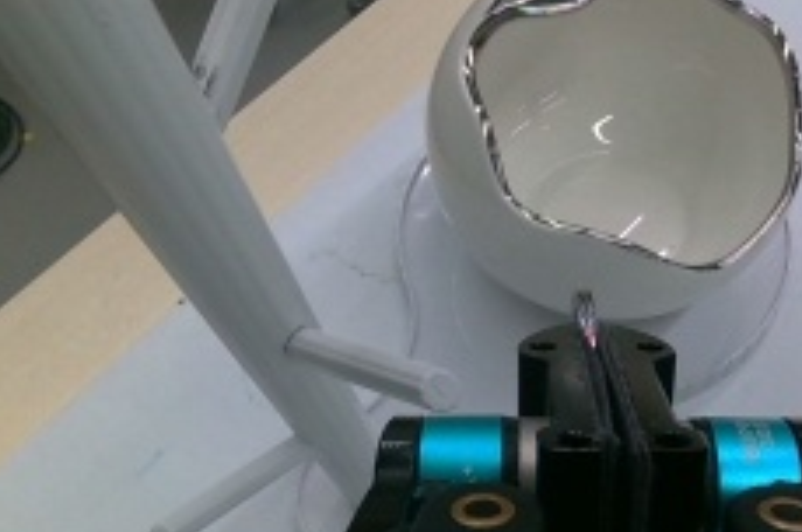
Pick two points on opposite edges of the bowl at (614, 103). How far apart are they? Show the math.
Physical size ≈ 13.1 cm
Opposite edges: (430, 114), (800, 148)
Apparent size = sqrt((800 - 430)^2 + (148 - 114)^2) = 372 px
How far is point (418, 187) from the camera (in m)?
0.336
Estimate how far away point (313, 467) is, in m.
0.280
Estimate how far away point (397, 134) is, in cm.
36.7
